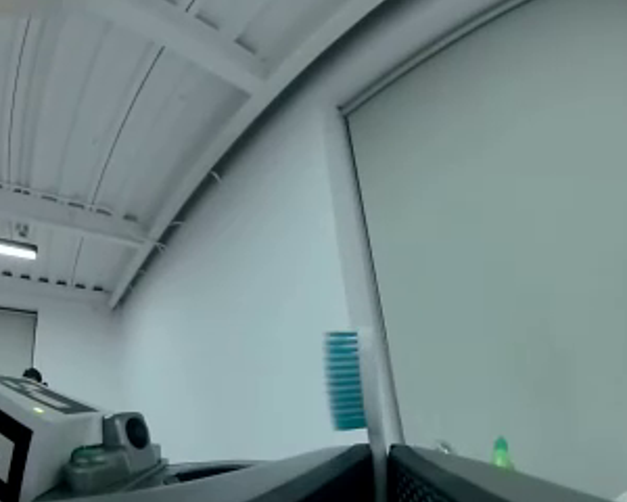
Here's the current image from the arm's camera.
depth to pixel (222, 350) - 5.5 feet
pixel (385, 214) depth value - 4.1 feet
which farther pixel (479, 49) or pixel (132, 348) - Pixel (132, 348)
